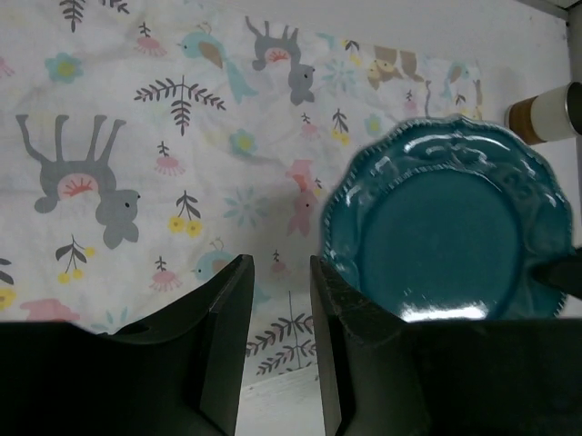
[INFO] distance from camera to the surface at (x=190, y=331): 7 cm.
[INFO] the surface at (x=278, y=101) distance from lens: 35 cm.
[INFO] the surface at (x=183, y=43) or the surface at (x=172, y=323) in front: The surface at (x=172, y=323).
